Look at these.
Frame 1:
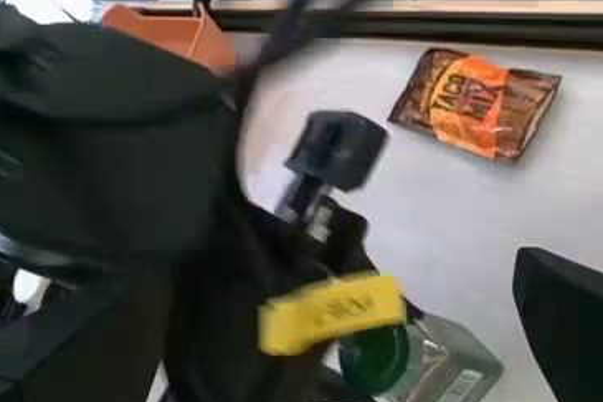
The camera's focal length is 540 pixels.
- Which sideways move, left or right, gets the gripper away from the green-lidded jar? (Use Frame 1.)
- left
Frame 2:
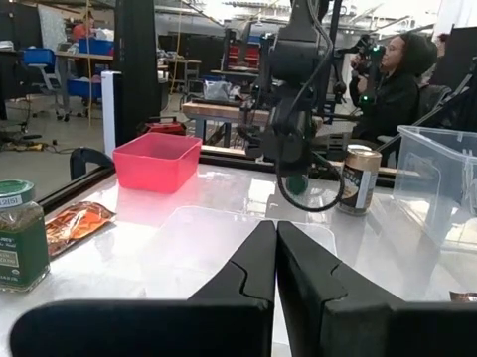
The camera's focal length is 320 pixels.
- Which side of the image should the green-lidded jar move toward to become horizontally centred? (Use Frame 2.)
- right
